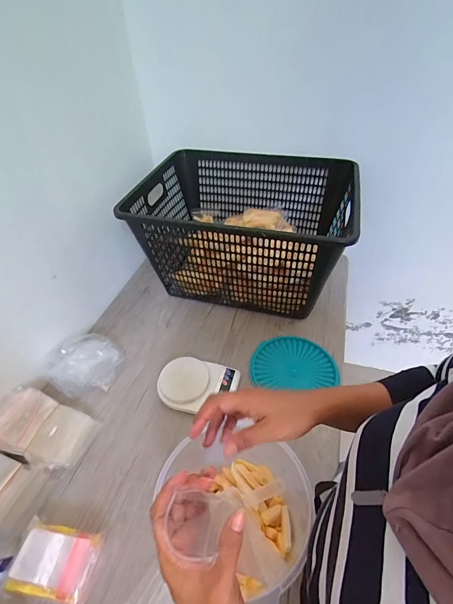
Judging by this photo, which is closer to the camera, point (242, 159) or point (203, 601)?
point (203, 601)

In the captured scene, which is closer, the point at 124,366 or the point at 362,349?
the point at 124,366

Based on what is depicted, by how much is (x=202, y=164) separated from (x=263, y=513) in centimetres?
91.0

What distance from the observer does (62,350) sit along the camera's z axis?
2.345ft

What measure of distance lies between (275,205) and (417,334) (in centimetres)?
79.1

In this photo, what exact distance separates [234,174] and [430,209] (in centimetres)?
56.8

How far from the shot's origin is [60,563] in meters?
0.48

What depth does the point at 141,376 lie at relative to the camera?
2.506 feet

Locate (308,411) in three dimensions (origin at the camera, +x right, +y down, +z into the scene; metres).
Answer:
(0.091, 0.122, 0.342)

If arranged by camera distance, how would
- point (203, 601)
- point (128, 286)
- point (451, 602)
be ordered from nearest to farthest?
point (451, 602) < point (203, 601) < point (128, 286)

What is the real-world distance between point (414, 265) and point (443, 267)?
0.278ft

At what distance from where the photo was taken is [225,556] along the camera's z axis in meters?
0.25

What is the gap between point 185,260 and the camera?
77.3 cm

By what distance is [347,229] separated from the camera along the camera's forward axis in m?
0.74

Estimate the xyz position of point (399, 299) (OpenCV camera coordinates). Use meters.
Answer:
(0.646, -0.009, 1.151)

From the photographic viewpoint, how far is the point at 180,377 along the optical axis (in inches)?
27.96

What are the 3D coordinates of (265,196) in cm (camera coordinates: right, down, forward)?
(12.4, -33.8, 98.4)

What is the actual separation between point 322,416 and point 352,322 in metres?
1.04

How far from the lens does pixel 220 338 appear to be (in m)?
0.82

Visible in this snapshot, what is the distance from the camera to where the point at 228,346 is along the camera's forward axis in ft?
2.63

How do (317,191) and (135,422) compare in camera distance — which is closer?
(135,422)

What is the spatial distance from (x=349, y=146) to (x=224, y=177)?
14.67 inches

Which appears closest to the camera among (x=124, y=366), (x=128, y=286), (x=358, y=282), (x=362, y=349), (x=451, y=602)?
(x=451, y=602)
